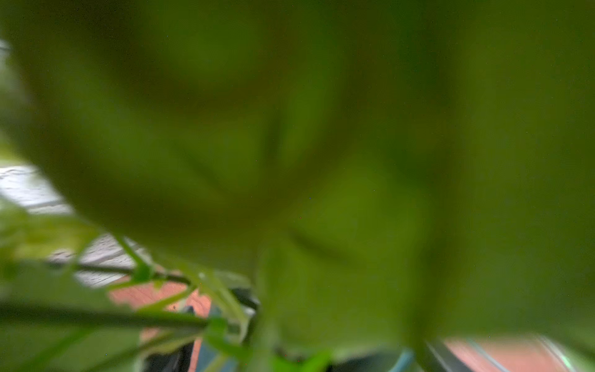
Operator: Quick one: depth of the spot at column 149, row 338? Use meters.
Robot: Somewhere near 0.078 meters.
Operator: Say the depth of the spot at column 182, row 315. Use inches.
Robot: About 3.3 inches from the camera.
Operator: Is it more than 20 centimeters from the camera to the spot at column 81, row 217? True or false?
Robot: False
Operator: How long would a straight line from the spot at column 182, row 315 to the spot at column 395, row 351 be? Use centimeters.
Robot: 8.7 centimeters or so.
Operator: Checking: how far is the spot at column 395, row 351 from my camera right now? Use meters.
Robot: 0.083 meters or so.
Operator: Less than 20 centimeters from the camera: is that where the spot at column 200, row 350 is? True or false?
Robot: True
